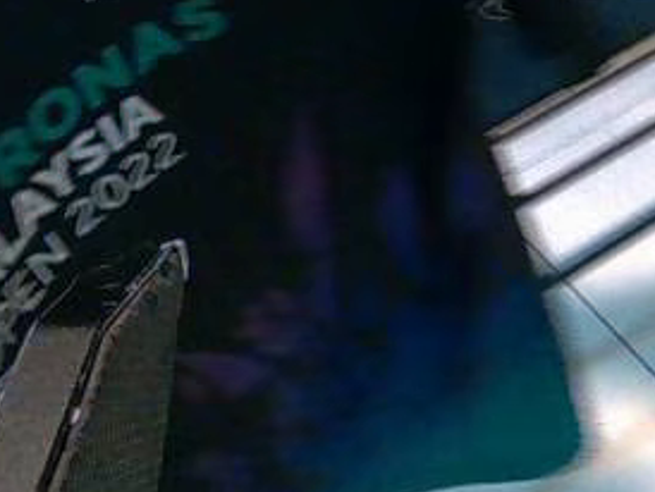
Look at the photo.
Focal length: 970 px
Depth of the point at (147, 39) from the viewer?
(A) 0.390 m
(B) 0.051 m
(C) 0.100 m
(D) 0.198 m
A

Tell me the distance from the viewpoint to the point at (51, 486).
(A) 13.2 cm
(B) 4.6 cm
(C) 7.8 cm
C

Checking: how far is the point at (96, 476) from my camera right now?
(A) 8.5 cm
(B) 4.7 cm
A

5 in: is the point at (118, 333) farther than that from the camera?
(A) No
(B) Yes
A

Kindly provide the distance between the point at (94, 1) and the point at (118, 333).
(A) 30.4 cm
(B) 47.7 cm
A

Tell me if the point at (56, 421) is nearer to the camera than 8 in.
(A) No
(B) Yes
B

